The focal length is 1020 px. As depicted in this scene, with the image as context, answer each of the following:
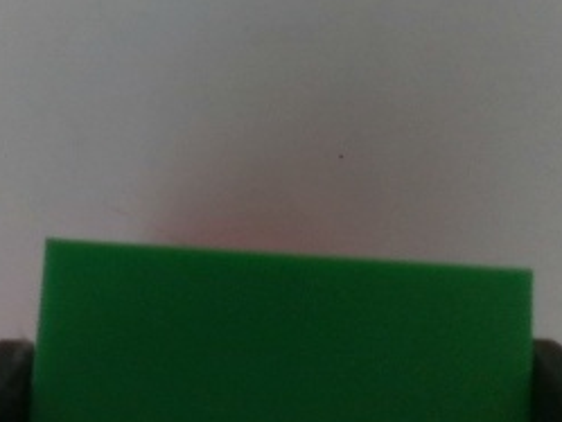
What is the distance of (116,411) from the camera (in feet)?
0.35

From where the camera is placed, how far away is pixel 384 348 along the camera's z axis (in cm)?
10.8

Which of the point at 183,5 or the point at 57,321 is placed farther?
the point at 183,5

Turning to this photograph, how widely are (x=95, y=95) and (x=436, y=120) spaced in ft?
0.23

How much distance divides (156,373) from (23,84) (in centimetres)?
11.3

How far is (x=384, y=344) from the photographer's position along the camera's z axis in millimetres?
108

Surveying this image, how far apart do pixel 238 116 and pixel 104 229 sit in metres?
0.04

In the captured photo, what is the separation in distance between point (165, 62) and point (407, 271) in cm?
10.8

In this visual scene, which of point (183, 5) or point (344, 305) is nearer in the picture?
point (344, 305)

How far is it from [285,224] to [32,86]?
58 mm

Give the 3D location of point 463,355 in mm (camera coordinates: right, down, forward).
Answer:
(19, 15, 109)

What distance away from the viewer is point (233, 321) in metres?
0.11

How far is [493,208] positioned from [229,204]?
5.3cm

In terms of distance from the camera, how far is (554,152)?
20.9 centimetres

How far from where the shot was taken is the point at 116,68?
0.671 ft

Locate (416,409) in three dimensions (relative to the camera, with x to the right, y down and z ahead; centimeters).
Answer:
(1.4, 2.0, 10.7)

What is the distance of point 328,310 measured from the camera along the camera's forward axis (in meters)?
0.11

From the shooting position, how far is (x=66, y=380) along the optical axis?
0.348ft

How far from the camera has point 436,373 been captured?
108mm

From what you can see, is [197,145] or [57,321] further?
[197,145]

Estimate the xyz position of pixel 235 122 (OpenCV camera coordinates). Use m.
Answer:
(-0.009, -0.018, 0.206)
